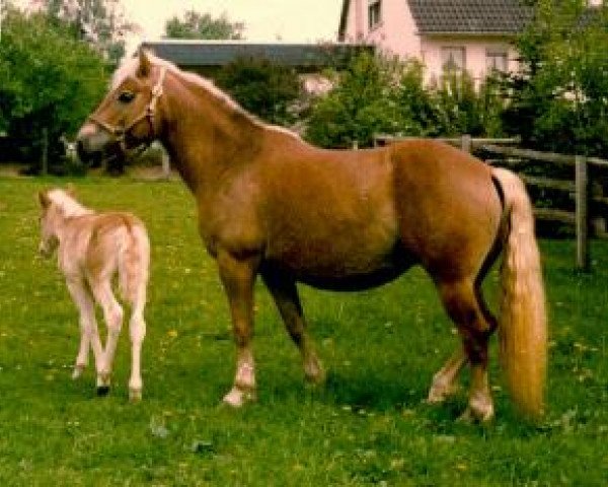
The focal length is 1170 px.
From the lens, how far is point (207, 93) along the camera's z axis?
29.9 feet

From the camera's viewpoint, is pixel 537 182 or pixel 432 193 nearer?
pixel 432 193

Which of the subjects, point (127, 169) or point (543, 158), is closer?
point (543, 158)

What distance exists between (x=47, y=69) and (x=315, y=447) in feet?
115

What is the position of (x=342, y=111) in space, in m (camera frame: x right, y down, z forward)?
(1.03, -3.59, 31.66)

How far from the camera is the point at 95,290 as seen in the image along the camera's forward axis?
30.6 feet

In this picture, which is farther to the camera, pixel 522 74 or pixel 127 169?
pixel 127 169

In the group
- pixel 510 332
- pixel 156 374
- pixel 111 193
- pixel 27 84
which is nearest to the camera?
pixel 510 332

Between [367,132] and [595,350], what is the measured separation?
65.9 ft

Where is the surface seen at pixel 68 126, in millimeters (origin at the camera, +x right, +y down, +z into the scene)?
(-8398, -4172, 41531)

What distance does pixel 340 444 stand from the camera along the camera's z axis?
7.46 meters

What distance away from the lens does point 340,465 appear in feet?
22.9

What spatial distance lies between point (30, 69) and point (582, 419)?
3504 centimetres

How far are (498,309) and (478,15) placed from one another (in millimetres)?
40709

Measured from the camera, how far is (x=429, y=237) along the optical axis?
8023 mm

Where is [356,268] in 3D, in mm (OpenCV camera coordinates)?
(382, 182, 8523)

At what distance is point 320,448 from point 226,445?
2.05 ft

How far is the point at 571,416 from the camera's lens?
26.3 ft

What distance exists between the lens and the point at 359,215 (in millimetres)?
8367

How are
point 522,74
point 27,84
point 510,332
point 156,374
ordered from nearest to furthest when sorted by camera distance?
point 510,332, point 156,374, point 522,74, point 27,84

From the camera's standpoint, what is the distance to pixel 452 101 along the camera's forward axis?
27.4 metres

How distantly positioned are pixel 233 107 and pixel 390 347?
3117 mm

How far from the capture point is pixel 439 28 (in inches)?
1811
